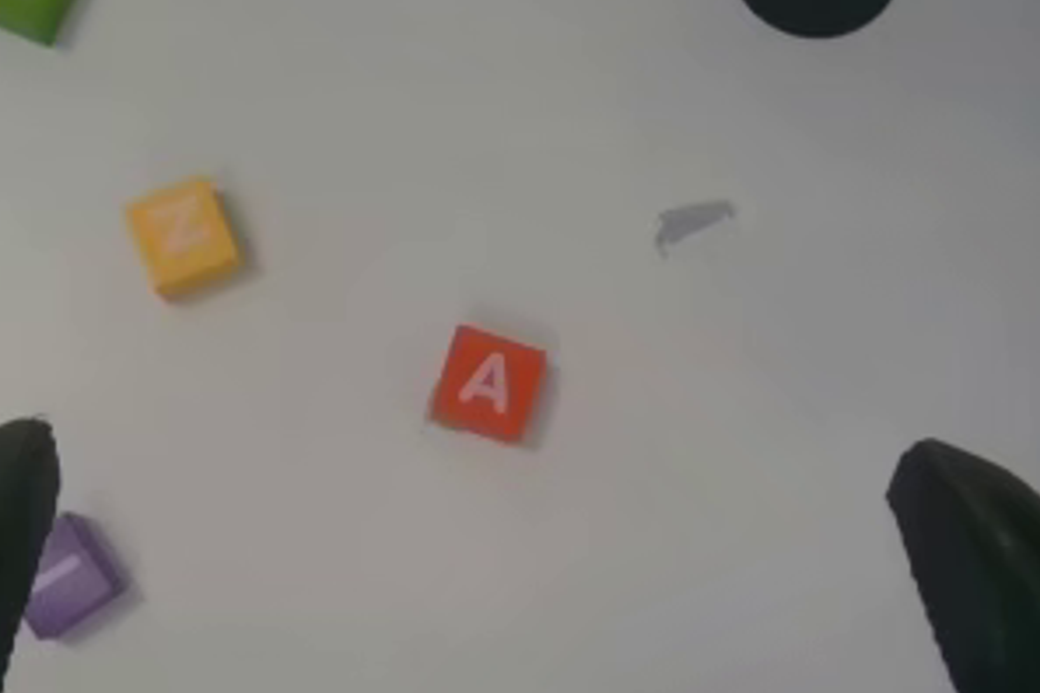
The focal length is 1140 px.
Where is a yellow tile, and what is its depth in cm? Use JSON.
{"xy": [176, 222], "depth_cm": 35.9}
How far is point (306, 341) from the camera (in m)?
0.372
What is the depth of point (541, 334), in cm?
37.2
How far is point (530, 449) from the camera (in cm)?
36.9
